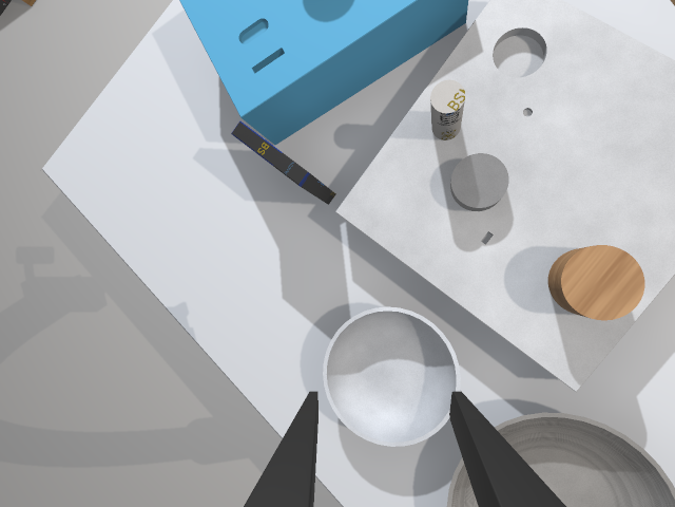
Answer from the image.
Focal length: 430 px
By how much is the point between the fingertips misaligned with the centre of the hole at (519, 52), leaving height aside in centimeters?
approx. 20.3 cm
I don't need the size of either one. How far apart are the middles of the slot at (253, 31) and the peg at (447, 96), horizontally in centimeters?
approx. 15.2 cm
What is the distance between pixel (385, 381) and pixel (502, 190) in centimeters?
approx. 17.0 cm
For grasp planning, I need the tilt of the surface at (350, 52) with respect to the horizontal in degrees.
approx. 89°
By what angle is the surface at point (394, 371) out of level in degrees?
approx. 0°
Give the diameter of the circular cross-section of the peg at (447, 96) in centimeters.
approx. 2.0 cm
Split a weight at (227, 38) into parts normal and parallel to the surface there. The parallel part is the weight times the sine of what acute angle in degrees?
approx. 0°
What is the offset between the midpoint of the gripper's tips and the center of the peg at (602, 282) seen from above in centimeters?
approx. 11.3 cm
